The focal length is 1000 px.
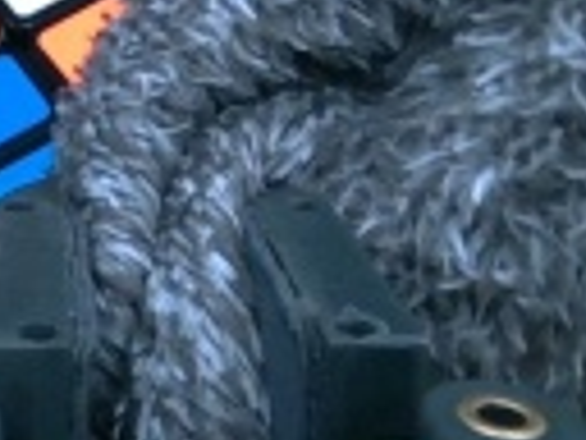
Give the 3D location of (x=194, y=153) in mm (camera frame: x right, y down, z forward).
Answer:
(-10, -7, 102)

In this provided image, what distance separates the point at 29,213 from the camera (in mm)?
91

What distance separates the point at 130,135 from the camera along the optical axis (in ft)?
0.326

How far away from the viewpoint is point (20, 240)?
0.086 metres

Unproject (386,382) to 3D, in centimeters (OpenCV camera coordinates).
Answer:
(0.6, 1.2, 7.6)

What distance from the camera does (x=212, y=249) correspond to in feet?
0.306

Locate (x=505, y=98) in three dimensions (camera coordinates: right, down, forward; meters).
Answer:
(0.019, -0.011, 0.098)

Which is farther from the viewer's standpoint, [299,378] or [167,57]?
[167,57]

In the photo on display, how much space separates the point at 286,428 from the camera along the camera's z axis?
0.081m

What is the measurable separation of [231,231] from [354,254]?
0.044 feet

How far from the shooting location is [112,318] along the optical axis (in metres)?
0.089

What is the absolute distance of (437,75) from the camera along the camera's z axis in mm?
101

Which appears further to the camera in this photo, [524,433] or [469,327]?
[469,327]

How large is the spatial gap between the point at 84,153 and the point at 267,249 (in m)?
0.023

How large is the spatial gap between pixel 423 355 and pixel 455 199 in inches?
0.91

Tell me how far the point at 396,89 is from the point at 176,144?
22mm

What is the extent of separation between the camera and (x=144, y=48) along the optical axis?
0.346 ft

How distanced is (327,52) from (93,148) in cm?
2.6

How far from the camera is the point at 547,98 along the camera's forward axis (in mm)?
97
